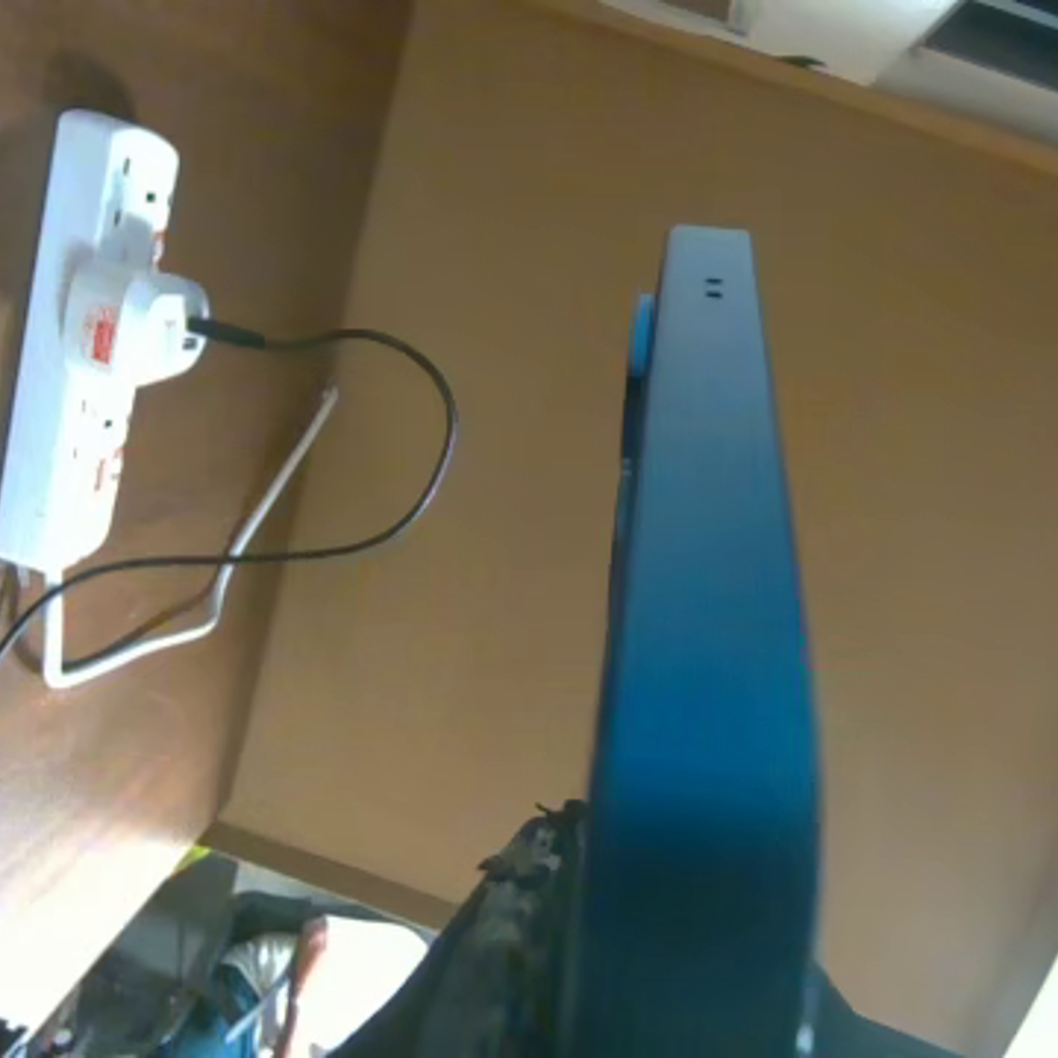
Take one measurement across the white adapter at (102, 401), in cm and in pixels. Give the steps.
Actual size ≈ 20.7 cm
Endpoints: (77, 560), (145, 131)
Size in the image = √((145 - 77)² + (560 - 131)²) = 434 px
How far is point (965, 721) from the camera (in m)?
0.86
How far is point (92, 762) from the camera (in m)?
0.62
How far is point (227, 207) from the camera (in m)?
0.56
